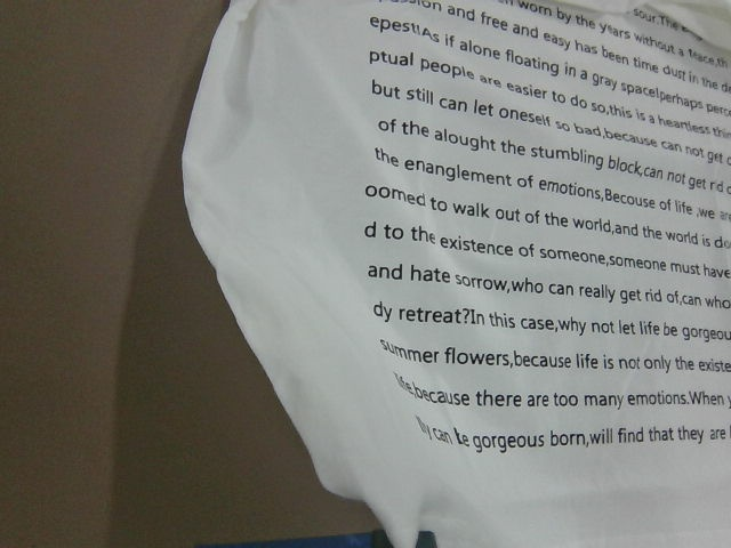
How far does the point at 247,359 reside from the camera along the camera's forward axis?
0.262 meters

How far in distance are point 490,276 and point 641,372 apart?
123 mm

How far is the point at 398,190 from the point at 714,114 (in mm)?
297

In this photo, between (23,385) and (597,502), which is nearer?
(23,385)

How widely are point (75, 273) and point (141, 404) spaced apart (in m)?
0.067

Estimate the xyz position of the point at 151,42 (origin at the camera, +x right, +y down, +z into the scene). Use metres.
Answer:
(-0.112, -0.122, 0.277)

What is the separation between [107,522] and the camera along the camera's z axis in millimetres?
229

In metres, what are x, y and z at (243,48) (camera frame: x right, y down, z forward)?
(-0.067, -0.125, 0.290)

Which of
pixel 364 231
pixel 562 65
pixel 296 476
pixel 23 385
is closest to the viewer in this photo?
pixel 23 385

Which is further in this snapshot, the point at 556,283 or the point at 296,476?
the point at 556,283

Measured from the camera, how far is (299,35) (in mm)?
303

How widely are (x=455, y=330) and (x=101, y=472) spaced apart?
187mm

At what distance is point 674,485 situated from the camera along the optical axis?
329mm

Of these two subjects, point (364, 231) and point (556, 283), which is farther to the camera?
point (556, 283)

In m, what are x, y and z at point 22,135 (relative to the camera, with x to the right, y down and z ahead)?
(-0.161, -0.066, 0.247)

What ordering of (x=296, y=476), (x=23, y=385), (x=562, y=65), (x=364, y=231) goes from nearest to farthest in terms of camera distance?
1. (x=23, y=385)
2. (x=296, y=476)
3. (x=364, y=231)
4. (x=562, y=65)

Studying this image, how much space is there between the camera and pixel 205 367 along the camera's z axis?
0.255 meters

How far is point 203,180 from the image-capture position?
10.55 inches

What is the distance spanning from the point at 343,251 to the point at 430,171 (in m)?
0.077

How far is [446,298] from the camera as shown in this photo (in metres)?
0.298

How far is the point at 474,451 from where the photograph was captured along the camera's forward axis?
0.287 meters

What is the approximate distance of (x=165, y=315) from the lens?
25.3 cm

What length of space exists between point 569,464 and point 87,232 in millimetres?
285
